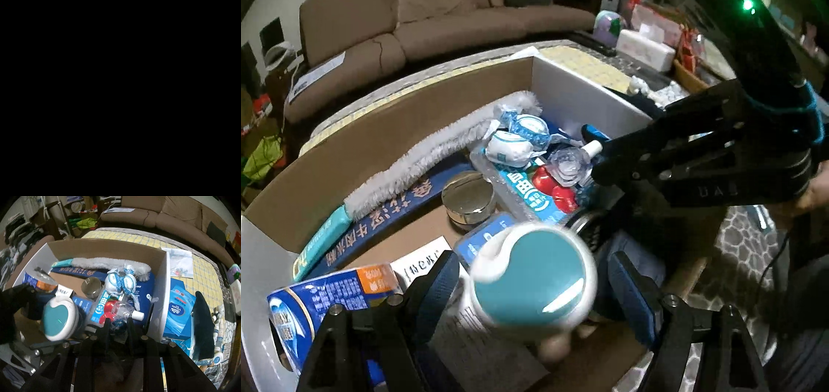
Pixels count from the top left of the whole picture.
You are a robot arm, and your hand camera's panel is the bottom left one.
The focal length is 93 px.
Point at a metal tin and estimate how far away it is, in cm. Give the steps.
Location: (91, 287)
Edges: (86, 297), (96, 277)
Span in the image = √((96 - 86)² + (297 - 277)²) = 22 px
Physical span ≈ 5.1 cm
Distance = focal length × physical span / span in the image = 93 × 5.1 / 22 = 21.6 cm
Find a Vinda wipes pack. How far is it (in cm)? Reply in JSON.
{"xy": [178, 310], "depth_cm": 15.0}
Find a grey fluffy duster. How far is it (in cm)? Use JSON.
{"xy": [111, 264], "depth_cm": 20.7}
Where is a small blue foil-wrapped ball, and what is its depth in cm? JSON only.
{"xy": [119, 326], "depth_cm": 13.2}
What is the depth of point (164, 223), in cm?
59.1
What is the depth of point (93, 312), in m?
0.172
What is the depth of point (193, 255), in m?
0.313
